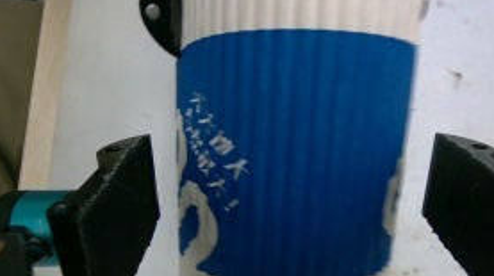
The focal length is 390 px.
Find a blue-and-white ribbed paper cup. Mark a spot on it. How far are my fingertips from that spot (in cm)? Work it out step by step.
Where the fingertips would meet: at (290, 201), depth ≈ 11.2 cm
Blue-and-white ribbed paper cup: at (300, 32), depth ≈ 7.3 cm
Ahead = object depth - fingertip depth = 7.3 - 11.2 = -3.9 cm
Right of the fingertips ≈ -0.1 cm
Down from the fingertips ≈ -3.4 cm
Straight-line distance = √(ahead² + right² + down²) = √((-3.9)² + (-0.1)² + (-3.4)²) = 5.2 cm
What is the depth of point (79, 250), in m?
0.069
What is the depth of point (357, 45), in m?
0.075
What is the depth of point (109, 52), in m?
0.217
